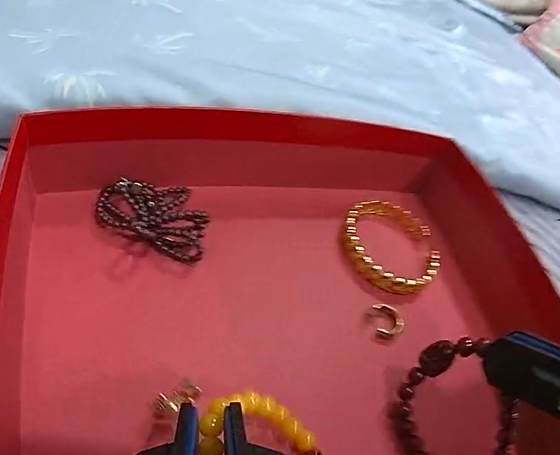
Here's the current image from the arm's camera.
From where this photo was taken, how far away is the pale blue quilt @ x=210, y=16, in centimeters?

30.9 cm

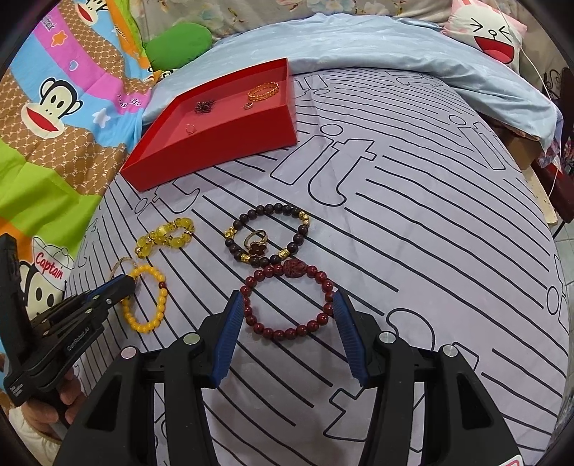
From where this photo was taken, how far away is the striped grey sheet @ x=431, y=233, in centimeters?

14.3 cm

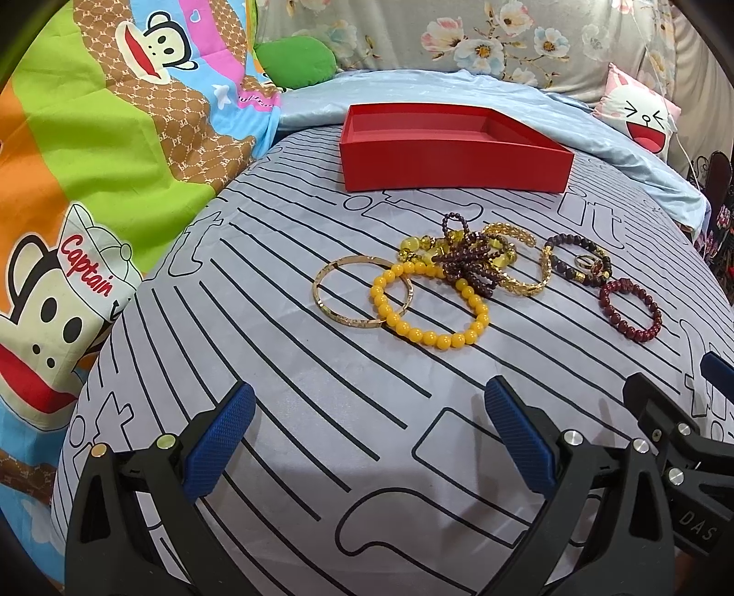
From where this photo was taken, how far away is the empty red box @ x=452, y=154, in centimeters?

22.4 cm

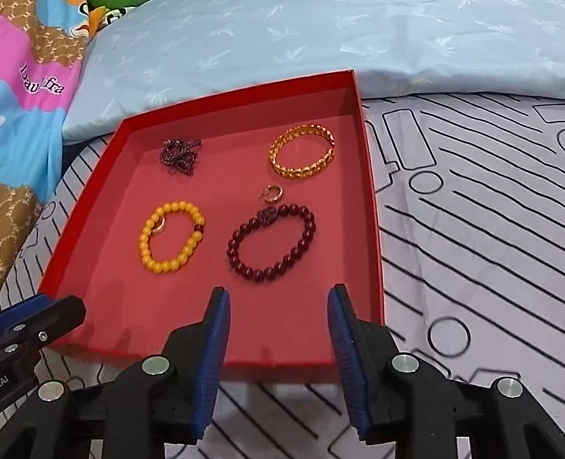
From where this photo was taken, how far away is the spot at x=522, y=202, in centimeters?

21.6 cm

